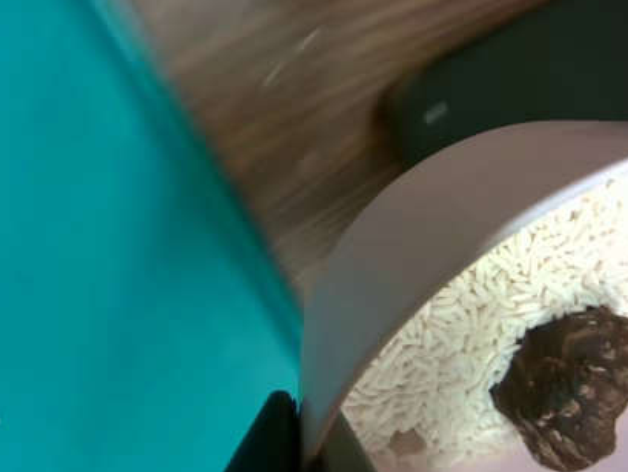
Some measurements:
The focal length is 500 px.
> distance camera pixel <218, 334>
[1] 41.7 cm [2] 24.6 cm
[2] 24.6 cm
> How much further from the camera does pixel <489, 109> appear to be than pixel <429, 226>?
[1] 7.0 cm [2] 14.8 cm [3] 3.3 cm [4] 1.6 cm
[2] 14.8 cm
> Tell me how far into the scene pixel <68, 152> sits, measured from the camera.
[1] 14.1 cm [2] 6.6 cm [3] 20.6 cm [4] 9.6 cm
[3] 20.6 cm
